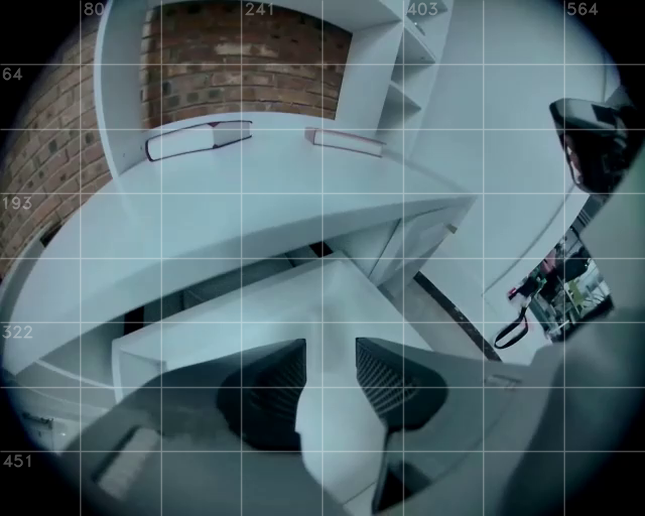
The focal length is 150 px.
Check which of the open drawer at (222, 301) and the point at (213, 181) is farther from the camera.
the open drawer at (222, 301)
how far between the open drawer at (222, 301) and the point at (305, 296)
about 0.105 m
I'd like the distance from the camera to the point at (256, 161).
about 0.144 m
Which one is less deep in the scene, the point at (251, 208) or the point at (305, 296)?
the point at (251, 208)
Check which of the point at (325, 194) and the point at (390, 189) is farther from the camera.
the point at (390, 189)
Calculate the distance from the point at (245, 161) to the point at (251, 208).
about 0.117 m
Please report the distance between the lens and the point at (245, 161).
about 0.142 m
